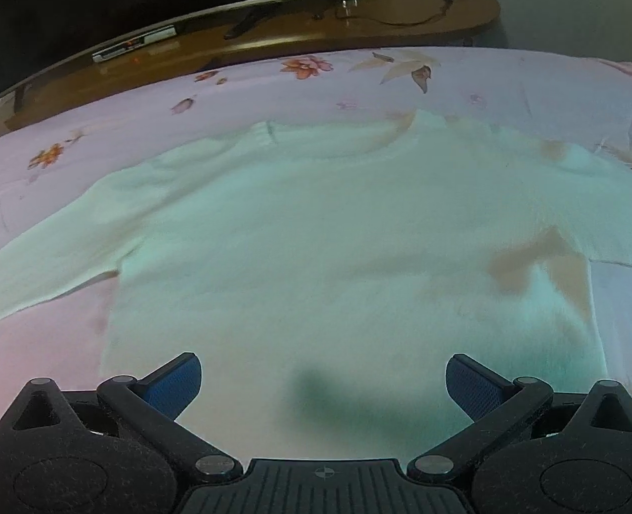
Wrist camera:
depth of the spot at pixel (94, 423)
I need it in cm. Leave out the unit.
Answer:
8.3
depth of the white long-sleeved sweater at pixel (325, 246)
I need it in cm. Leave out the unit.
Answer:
27.5
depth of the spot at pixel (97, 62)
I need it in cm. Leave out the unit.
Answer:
83.8
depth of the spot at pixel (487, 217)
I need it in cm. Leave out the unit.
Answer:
27.1
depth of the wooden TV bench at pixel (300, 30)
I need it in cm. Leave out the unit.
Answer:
72.4
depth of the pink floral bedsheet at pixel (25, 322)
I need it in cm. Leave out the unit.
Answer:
27.2
